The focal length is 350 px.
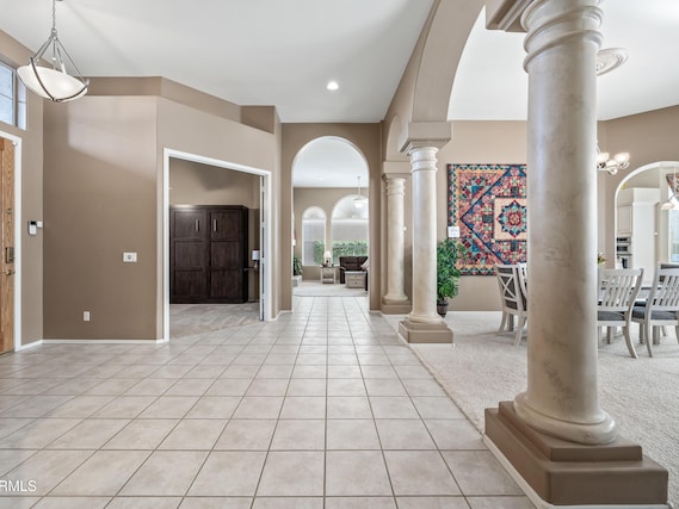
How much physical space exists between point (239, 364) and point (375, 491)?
2.28 m

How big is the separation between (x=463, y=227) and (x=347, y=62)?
3.74m

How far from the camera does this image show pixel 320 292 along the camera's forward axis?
9.89 m

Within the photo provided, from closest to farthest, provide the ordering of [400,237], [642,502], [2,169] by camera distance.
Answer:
[642,502], [2,169], [400,237]

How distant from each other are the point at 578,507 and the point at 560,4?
2.29 metres

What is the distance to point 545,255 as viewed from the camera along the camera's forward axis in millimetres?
1762

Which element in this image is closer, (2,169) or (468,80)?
(2,169)

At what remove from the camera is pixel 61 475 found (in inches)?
73.0

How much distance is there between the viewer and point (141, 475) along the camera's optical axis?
1858 mm

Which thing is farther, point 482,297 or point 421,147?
point 482,297

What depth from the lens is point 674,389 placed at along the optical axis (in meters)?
3.00

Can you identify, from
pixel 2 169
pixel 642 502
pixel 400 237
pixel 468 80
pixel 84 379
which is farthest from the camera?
pixel 400 237

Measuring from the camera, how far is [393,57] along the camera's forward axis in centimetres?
450

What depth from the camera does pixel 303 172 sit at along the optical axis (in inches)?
423

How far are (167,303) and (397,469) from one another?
12.6 feet

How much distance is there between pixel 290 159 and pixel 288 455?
18.3 ft

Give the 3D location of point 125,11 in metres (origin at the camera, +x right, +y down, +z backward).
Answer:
(-2.22, -2.53, -3.61)

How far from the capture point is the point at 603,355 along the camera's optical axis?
12.8 ft

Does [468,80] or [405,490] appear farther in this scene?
[468,80]

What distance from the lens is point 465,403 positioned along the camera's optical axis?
2707 millimetres

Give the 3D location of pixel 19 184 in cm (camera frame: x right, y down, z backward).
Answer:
(-384, -85, -415)

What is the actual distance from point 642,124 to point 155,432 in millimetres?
8613

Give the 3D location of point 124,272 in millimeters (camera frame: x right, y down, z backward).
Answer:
(-2778, 231, -4498)
